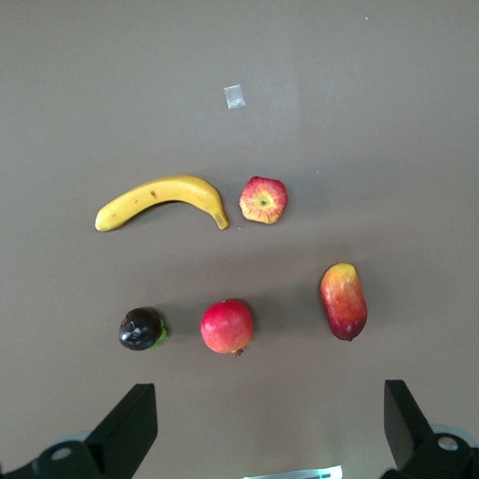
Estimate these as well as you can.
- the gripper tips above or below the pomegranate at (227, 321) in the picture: below
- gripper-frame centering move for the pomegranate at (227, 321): left 93 millimeters, down 85 millimeters
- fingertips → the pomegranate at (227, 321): 410 millimeters
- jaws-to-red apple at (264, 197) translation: left 34 millimeters, up 93 millimeters, forward 369 millimeters
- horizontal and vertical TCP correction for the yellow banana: left 145 millimeters, up 105 millimeters
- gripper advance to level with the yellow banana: 386 millimeters
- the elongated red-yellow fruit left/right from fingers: right 75 millimeters
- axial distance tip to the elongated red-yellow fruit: 406 millimeters
